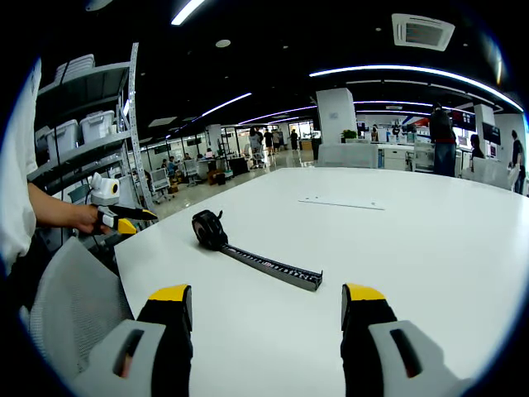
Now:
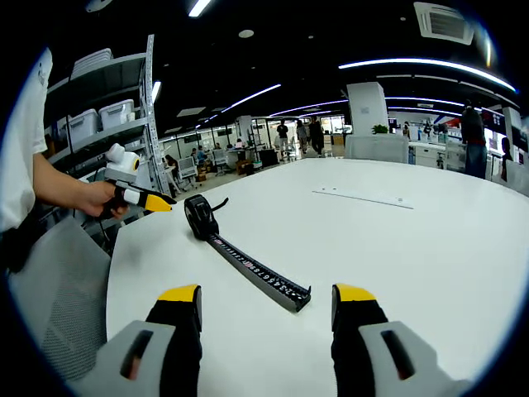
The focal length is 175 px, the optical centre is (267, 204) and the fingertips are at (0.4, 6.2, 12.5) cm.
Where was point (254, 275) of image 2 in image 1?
[276, 271]
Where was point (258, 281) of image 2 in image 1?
[280, 275]
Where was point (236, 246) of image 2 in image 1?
[248, 251]
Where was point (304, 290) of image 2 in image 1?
[318, 274]
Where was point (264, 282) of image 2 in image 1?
[286, 274]
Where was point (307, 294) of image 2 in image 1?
[320, 277]
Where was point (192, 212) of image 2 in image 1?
[204, 227]
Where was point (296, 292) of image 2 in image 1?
[313, 277]
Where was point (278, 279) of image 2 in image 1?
[296, 271]
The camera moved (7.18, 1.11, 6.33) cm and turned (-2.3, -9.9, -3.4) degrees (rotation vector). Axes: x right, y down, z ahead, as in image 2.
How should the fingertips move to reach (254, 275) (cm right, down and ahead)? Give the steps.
Same point in image 1: (276, 271)
Lens distortion: small
With the camera's turn undone = (276, 271) rotated by (2.3, 9.9, 3.4) degrees = (303, 266)
Parallax in x = 303 - 254 = 49 px
Pixels from centre = 303 - 267 = 36 px
Depth = (focal length * move right - pixels from centre * move ahead) / parallax = (175 * 7.18 - 36 * 6.33) / 49 = (1256.5 - 227.88) / 49 = 1028.62 / 49 = 21.0 cm
Right of the camera ~ -1.6 cm
Down from the camera ~ 9.0 cm
Offset = (right, down, depth) - fingertips = (-1.6, 9.0, 21.0) - (0.4, 6.2, 12.5) = (-2.0, 2.8, 8.5) cm
Between the fingers? no
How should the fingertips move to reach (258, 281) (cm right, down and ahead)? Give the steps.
Same point in image 1: (280, 275)
Lens distortion: small
With the camera's turn undone = (280, 275) rotated by (2.3, 9.9, 3.4) degrees = (307, 270)
Parallax in x = 307 - 258 = 49 px
Pixels from centre = 307 - 267 = 40 px
Depth = (focal length * move right - pixels from centre * move ahead) / parallax = (175 * 7.18 - 40 * 6.33) / 49 = (1256.5 - 253.2) / 49 = 1003.3 / 49 = 20.5 cm
Right of the camera ~ -1.1 cm
Down from the camera ~ 9.8 cm
Offset = (right, down, depth) - fingertips = (-1.1, 9.8, 20.5) - (0.4, 6.2, 12.5) = (-1.5, 3.6, 8.0) cm
Between the fingers? no
